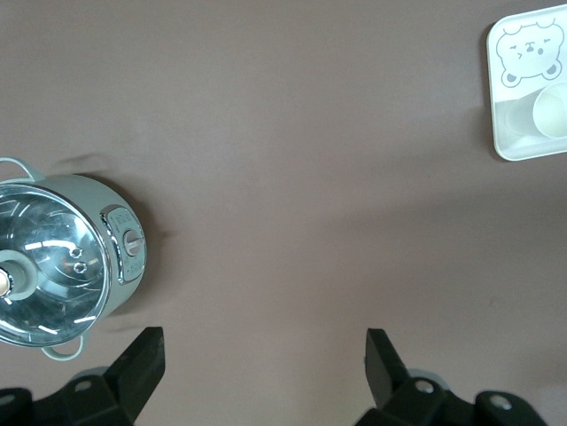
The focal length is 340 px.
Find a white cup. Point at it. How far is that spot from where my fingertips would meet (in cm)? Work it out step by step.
Where the fingertips would meet: pixel (264, 346), depth: about 16.4 cm
White cup: pixel (538, 114), depth: about 47.7 cm
Forward = object depth - fingertip depth = 47.7 - 16.4 = 31.3 cm
Right of the fingertips: about 36.4 cm
Down from the fingertips: about -20.5 cm
Total distance = sqrt(forward^2 + right^2 + down^2) = sqrt(31.3^2 + 36.4^2 + (-20.5)^2) = 52.2 cm
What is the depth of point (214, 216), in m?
0.599
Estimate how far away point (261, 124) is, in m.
0.569
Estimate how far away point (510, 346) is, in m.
0.628
